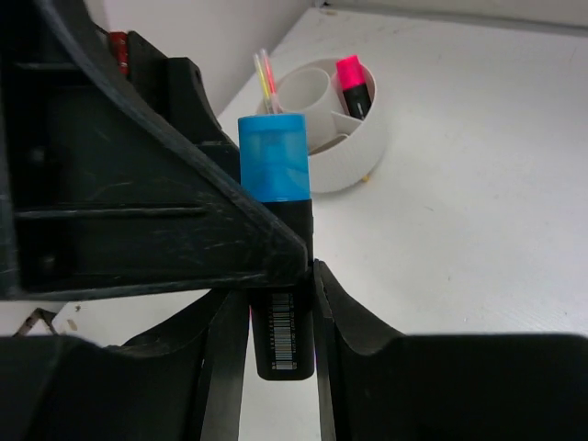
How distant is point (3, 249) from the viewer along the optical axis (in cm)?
9.1

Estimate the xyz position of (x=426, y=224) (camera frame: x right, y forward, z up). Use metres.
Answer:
(0.141, 0.391, -0.002)

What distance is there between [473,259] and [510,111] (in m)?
0.19

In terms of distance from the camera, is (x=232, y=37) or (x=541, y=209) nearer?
(x=541, y=209)

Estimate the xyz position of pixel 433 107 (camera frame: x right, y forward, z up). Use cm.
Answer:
(17.3, 45.6, 14.5)

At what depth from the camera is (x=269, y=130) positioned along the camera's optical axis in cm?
13.1

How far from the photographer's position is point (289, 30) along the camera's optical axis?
695mm

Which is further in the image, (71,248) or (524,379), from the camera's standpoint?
(71,248)

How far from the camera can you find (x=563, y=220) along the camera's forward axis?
1.112 ft

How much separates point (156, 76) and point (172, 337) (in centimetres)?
15.4

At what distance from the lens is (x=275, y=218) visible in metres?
0.11

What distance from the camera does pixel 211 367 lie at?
70 millimetres

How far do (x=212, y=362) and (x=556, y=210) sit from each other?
386 mm

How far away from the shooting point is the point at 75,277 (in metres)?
0.10

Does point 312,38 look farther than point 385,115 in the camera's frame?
Yes

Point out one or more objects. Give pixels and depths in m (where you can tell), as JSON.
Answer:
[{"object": "pink-capped highlighter", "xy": [352, 83], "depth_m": 0.403}, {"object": "table", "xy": [478, 184], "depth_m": 0.389}, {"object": "yellow pen", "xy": [261, 81]}, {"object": "blue-capped highlighter", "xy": [273, 161], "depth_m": 0.132}]

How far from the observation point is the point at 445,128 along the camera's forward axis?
0.44m
